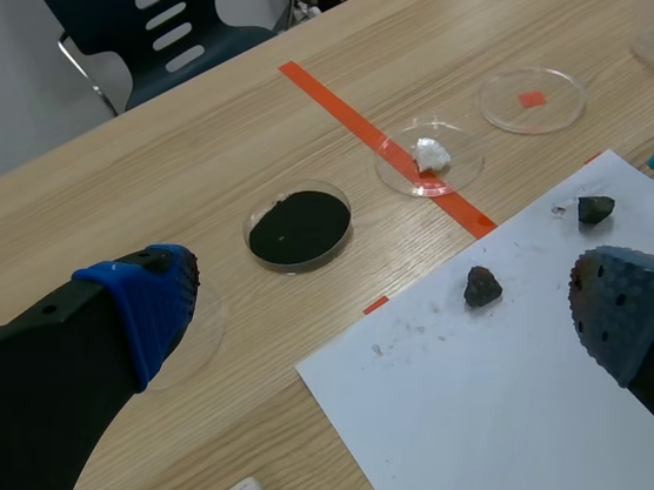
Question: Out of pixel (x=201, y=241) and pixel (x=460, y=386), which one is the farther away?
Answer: Pixel (x=201, y=241)

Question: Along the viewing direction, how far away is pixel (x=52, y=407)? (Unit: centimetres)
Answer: ~7.1 centimeters

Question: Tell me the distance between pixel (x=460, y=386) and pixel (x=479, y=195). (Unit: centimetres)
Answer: ~16.0 centimeters

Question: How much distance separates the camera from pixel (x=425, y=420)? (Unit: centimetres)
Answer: ~26.9 centimeters

